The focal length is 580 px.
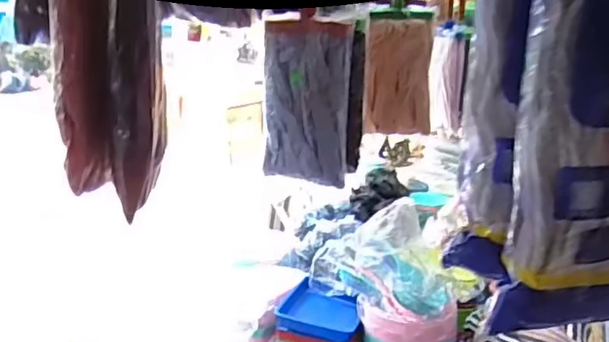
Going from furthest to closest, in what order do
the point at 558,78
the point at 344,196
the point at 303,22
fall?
1. the point at 344,196
2. the point at 303,22
3. the point at 558,78

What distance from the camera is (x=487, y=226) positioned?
19.28 inches

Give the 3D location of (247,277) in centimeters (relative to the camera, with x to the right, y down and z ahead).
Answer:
(-25.8, 48.4, 263.9)

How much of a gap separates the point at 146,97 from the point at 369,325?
1.360 metres

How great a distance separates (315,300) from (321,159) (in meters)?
1.084

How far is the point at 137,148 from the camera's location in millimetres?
579

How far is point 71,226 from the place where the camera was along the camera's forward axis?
262.5 centimetres

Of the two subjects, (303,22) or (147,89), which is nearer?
(147,89)

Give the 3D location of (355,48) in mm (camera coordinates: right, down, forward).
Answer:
(83, -199, 946)

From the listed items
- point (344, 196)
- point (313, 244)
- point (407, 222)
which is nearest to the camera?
point (407, 222)

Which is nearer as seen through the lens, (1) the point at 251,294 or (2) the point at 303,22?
(2) the point at 303,22

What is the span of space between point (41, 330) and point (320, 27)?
2139 millimetres

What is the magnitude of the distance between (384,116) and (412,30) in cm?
19.3

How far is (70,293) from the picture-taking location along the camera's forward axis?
2.527 m

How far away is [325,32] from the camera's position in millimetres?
915

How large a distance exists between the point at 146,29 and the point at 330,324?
56.35 inches

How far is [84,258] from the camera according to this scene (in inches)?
102.08

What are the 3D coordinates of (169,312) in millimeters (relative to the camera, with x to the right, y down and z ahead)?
(-593, 625, 2559)

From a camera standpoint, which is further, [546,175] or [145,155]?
[145,155]

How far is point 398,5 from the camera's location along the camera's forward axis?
4.014 ft

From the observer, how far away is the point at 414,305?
68.02 inches

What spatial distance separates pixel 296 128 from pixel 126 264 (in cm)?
192.4

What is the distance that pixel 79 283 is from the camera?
8.328 ft
